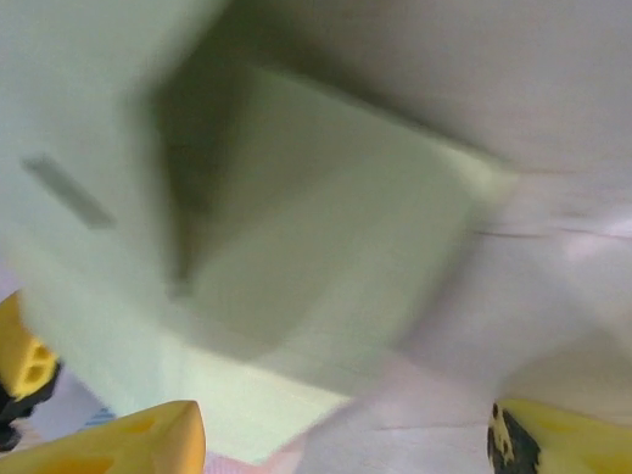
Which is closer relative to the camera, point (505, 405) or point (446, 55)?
point (446, 55)

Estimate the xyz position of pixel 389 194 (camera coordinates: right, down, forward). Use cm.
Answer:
(1.1, -0.6, 7.1)

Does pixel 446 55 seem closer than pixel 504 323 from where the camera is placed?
Yes

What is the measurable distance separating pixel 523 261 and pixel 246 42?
5.3cm

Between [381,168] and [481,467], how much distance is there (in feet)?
0.262

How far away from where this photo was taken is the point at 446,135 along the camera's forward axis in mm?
62

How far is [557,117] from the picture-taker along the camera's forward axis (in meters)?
0.052

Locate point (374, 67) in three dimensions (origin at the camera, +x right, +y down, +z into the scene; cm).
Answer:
(0.8, -2.2, 6.3)

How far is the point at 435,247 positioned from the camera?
2.90 inches

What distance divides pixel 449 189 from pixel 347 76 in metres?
0.021

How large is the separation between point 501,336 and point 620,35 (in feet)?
0.163

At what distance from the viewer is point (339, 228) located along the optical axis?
0.078m

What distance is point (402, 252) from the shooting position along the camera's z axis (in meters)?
0.077

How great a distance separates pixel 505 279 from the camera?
70mm

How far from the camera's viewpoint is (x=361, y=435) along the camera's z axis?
0.142m

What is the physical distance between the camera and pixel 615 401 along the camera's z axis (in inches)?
2.78

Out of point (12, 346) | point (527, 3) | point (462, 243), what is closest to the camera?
point (527, 3)

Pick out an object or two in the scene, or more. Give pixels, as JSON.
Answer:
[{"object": "paper box", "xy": [319, 230]}]
